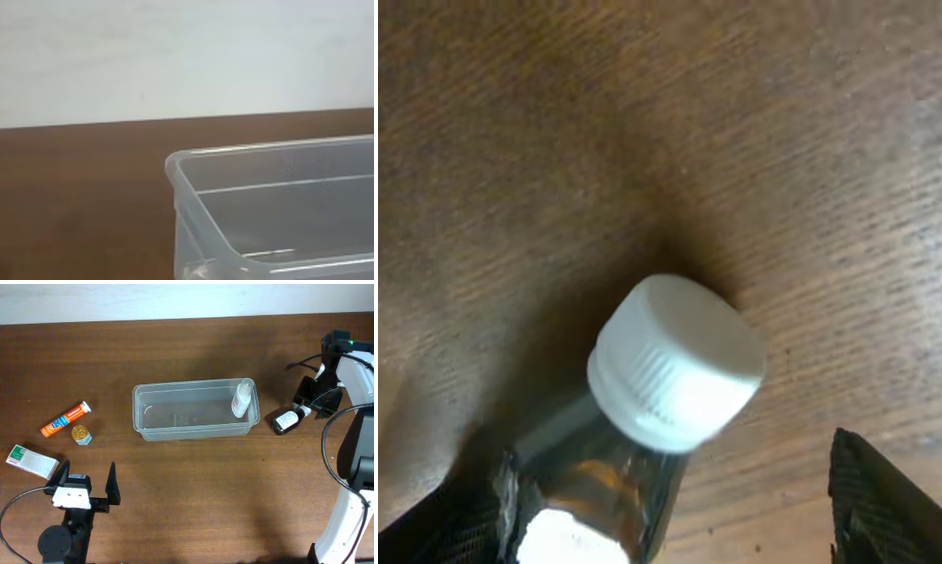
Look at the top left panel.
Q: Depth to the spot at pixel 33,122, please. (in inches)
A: 23.5 inches from the camera.
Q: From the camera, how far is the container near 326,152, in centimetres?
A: About 37.0 centimetres from the camera.
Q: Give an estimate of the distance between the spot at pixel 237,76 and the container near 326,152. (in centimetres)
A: That's roughly 30.3 centimetres.
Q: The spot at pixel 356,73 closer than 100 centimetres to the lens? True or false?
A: true
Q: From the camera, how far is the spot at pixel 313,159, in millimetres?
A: Close to 369 millimetres.
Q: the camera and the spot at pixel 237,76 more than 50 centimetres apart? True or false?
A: true
